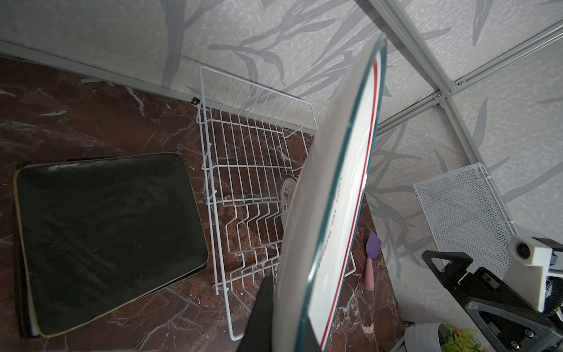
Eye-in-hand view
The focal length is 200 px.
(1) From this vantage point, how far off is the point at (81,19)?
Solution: approximately 325 mm
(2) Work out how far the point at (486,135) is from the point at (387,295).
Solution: approximately 604 mm
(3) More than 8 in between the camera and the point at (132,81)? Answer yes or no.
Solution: yes
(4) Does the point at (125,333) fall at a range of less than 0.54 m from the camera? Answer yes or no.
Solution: yes
